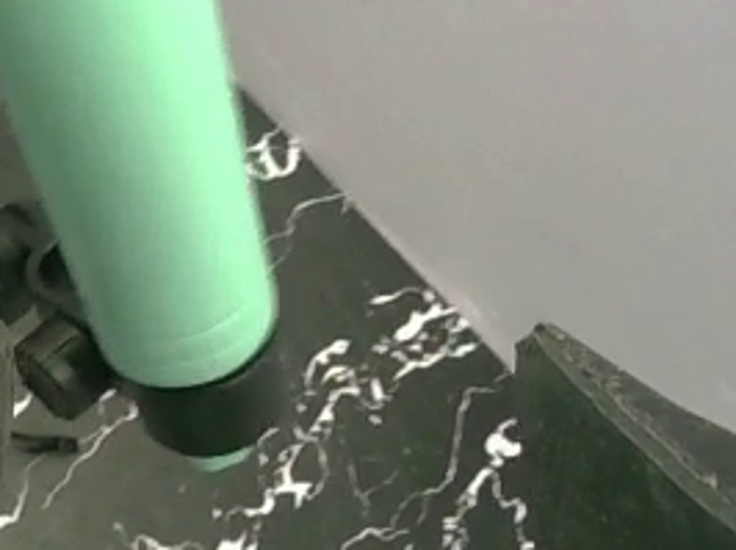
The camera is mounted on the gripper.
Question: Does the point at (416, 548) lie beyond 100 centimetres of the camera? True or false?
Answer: False

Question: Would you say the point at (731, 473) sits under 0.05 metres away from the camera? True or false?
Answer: False

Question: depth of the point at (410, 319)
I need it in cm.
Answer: 65.0 centimetres

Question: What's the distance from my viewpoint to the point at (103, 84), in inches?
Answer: 5.5 inches

